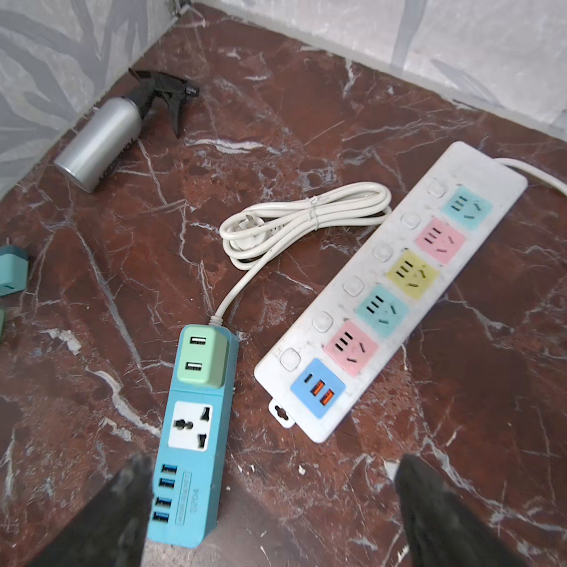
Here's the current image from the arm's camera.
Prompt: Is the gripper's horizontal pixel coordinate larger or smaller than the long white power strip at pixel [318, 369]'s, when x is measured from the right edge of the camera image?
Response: larger

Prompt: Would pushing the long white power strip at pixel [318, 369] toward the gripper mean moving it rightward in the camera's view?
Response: no

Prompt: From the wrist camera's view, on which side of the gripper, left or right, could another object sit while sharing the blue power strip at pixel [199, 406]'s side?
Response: left

